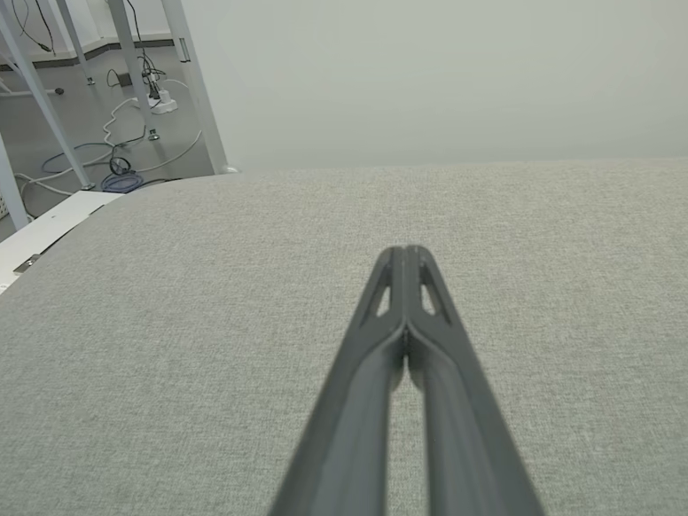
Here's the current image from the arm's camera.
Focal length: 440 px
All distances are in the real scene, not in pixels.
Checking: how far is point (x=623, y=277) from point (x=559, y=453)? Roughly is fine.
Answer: 142 mm or so.
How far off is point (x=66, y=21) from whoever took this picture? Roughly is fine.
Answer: Point (x=66, y=21) sits about 2157 mm away.
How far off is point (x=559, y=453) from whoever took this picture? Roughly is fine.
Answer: I'd say 204 mm.
